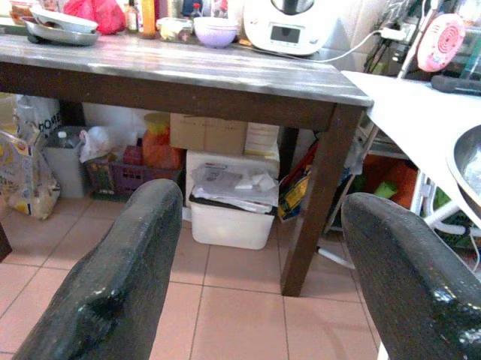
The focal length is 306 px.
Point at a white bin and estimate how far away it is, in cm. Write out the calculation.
Position in the image: (231, 213)
Opposite edges: (191, 221), (268, 235)
Span in pixels = sqrt((268 - 191)**2 + (235 - 221)**2) = 78 px
Real span ~ 29.0 cm
Depth = focal length * real span / span in pixels = 306 * 29.0 / 78 = 113.8 cm
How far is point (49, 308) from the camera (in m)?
0.058
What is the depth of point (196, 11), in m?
1.106
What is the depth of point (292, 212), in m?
1.264
